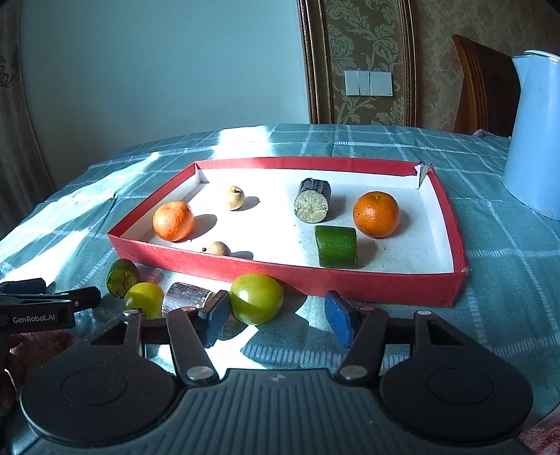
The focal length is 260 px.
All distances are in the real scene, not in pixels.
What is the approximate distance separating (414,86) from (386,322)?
3.196 ft

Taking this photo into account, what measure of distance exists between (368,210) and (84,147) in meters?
1.180

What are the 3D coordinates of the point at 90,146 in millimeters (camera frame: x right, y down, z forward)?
(-801, -371, 875)

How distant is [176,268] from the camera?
0.702 ft

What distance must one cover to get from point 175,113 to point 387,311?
0.953m

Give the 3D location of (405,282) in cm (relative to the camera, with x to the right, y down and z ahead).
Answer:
(8.1, 3.1, 14.8)

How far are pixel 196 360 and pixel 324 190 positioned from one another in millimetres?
215

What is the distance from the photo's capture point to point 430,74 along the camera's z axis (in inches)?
29.52

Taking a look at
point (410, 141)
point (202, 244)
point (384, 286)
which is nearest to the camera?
point (384, 286)

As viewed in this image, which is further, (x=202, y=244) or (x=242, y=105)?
(x=242, y=105)

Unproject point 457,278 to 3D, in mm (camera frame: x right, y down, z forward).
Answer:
(115, 29, 136)

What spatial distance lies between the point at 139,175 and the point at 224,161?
23.0 centimetres

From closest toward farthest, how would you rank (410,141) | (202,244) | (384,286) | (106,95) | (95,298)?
(384,286), (95,298), (202,244), (410,141), (106,95)

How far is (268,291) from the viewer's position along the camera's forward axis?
158 mm

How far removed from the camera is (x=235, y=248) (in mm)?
240

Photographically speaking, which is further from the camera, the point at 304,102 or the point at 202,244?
the point at 304,102

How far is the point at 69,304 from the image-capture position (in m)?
0.136

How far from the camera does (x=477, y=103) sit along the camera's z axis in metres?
0.678

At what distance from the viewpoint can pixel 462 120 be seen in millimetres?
782

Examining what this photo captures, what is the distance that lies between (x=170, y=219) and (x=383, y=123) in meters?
0.844

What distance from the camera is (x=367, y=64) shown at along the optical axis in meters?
0.704

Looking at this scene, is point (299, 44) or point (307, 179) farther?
point (299, 44)

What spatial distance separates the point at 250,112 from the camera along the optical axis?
0.847 metres
